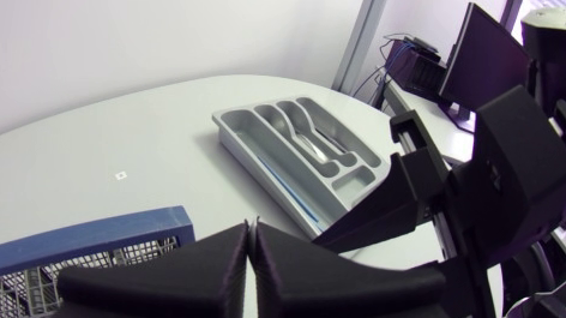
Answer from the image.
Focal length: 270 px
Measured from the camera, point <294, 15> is 857 mm away.
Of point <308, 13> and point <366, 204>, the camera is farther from point <308, 13>.
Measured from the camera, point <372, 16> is 770 mm away.
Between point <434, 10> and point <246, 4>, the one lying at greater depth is point <434, 10>.
